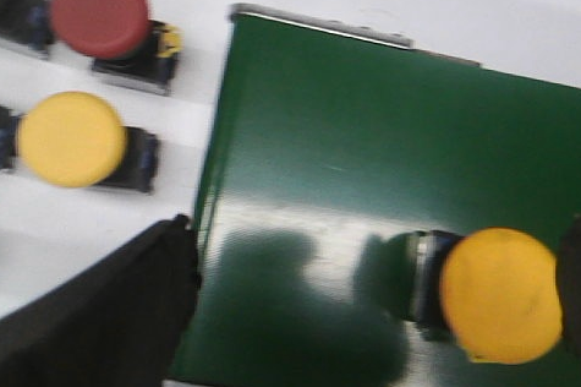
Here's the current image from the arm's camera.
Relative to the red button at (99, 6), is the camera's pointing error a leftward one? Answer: No
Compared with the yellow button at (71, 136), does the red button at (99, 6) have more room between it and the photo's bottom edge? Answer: Yes
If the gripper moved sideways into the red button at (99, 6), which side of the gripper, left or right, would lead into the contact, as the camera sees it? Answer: Left
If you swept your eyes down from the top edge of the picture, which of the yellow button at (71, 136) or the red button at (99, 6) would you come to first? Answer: The red button
